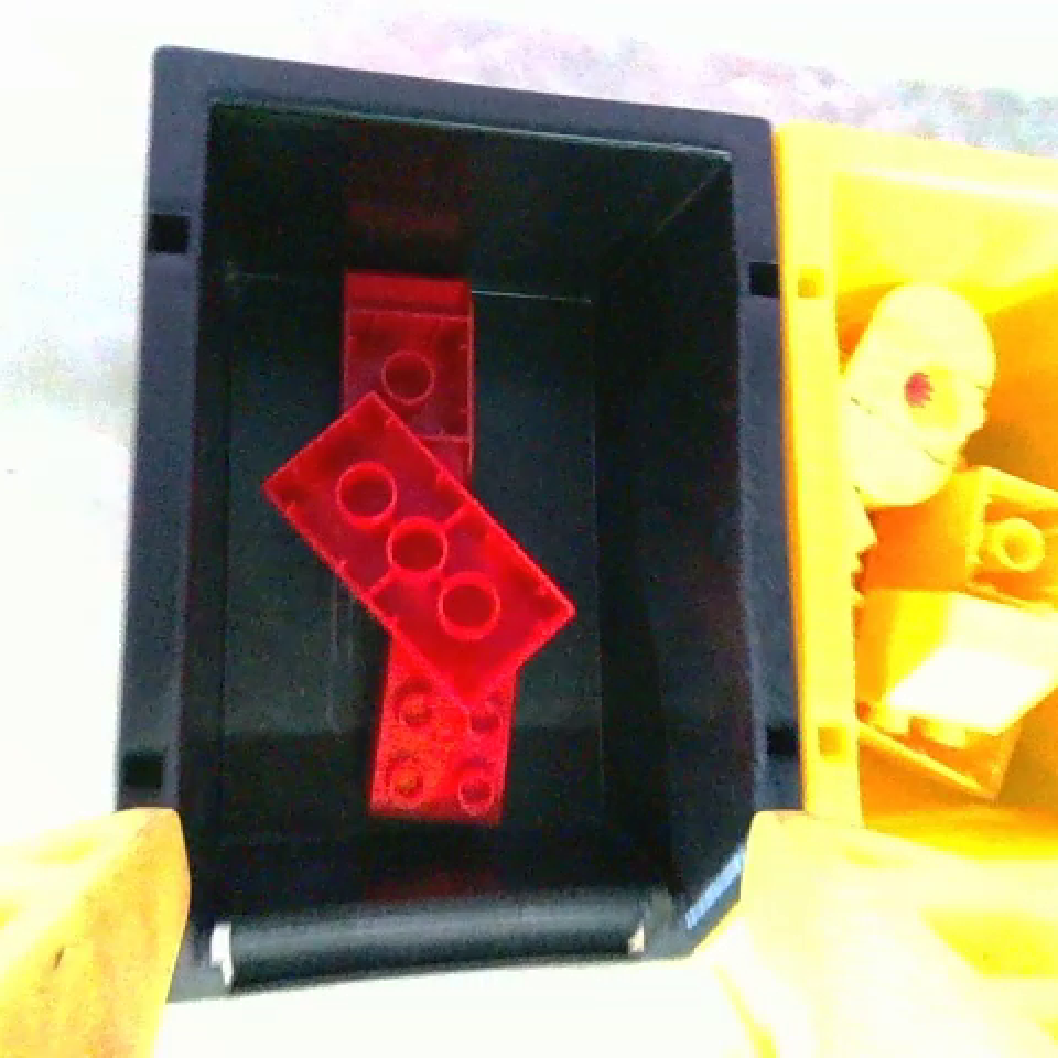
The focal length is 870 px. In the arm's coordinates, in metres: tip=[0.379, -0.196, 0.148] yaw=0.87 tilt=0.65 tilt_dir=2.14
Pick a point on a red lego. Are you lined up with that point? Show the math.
Red lego: at (457, 594)
Going straight down, the gripper lands at: (352, 697)
Offset right in the picture ~ 0.016 m
Offset up in the picture ~ 0.026 m
Picture right, in the arm's axes = (cos(yaw), sin(yaw)) = (cos(0.87), sin(0.87)) = (0.645, 0.764)
Picture up, in the arm's axes = (-sin(yaw), cos(yaw)) = (-0.764, 0.645)
Move = offset right * picture right + offset up * picture up = 0.016 * (0.645, 0.764) + 0.026 * (-0.764, 0.645) = (-0.010, 0.029) m
New position = tip + move = (0.379, -0.196) + (-0.010, 0.029) = (0.369, -0.167) m
Length of the move = sqrt((-0.010)**2 + 0.029**2) = 0.031 m
Lined up (within 0.02 m)? 0.031 >= 0.02, so no
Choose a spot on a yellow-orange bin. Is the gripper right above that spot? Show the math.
Yellow-orange bin: at (1050, 243)
Going straight down, the gripper lands at: (352, 697)
Offset right in the picture ~ 0.158 m
Offset up in the picture ~ 0.112 m
Picture right, in the arm's axes = (cos(yaw), sin(yaw)) = (cos(0.87), sin(0.87)) = (0.645, 0.764)
Picture up, in the arm's axes = (-sin(yaw), cos(yaw)) = (-0.764, 0.645)
Move = offset right * picture right + offset up * picture up = 0.158 * (0.645, 0.764) + 0.112 * (-0.764, 0.645) = (0.016, 0.193) m
New position = tip + move = (0.379, -0.196) + (0.016, 0.193) = (0.395, -0.003) m
Length of the move = sqrt(0.016**2 + 0.193**2) = 0.194 m
Lined up (within 0.02 m)? 0.194 >= 0.02, so no
